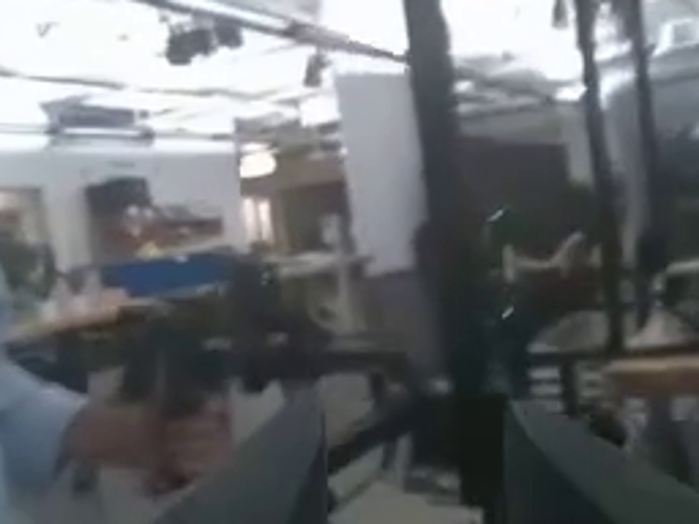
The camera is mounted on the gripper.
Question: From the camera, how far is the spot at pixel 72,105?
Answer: 4.72 m

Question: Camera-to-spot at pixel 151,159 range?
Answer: 4.84 m

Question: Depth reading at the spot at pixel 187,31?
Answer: 4.85 m

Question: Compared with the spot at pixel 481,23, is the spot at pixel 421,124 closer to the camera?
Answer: Yes

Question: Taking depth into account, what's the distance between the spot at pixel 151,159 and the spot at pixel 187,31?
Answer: 0.72 m

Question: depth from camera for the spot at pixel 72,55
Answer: 4.71 m

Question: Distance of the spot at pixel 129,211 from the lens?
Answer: 4.66 m

